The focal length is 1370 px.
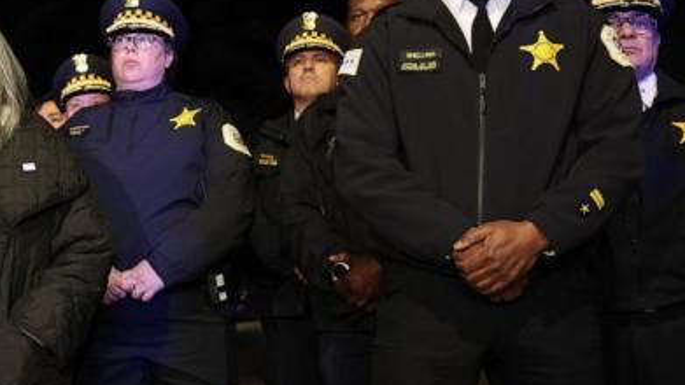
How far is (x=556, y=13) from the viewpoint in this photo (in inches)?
157

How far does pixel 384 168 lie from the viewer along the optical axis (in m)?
3.89

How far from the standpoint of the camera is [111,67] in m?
6.02

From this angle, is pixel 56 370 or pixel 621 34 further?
pixel 621 34

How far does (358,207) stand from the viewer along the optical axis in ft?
12.9

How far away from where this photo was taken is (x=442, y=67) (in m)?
3.92

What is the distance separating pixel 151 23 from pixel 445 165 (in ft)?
7.03

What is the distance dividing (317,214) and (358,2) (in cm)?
145

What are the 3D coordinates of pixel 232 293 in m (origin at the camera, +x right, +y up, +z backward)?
(-0.43, -0.40, -5.37)

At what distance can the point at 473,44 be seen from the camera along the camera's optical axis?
13.0 ft

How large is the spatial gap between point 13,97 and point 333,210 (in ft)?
4.98

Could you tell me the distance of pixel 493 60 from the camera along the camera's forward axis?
389 centimetres

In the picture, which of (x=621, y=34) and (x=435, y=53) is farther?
(x=621, y=34)

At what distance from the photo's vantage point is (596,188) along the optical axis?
380cm

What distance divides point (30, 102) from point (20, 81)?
150 millimetres

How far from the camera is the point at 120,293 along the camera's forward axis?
5.05 meters

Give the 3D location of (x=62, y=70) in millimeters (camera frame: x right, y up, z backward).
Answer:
(-1477, 645, -7105)

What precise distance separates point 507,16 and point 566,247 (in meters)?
0.69

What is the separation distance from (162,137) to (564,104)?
6.57 feet

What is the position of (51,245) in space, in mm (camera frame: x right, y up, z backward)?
(-962, -179, -4463)
